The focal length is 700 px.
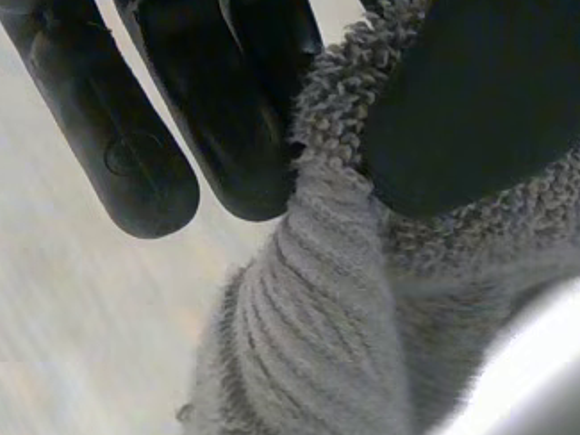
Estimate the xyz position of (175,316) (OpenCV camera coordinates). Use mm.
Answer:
(-97, 86, 612)

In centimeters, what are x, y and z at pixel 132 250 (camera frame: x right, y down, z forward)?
(-13.3, 2.9, 61.0)

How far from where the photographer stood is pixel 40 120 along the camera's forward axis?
60.8 cm

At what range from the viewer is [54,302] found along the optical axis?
61.1cm

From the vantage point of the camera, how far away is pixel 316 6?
61.1 centimetres

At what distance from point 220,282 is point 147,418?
0.438 ft

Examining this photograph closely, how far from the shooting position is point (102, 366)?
61.2 centimetres

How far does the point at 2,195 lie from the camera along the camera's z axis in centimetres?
60.9

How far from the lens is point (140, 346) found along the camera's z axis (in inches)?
24.11

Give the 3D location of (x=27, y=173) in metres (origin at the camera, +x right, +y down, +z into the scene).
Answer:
(-0.221, -0.037, 0.609)

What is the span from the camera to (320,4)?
611 mm

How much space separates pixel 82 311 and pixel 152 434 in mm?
122

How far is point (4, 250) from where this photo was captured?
2.002ft

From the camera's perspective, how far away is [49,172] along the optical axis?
60.9 centimetres
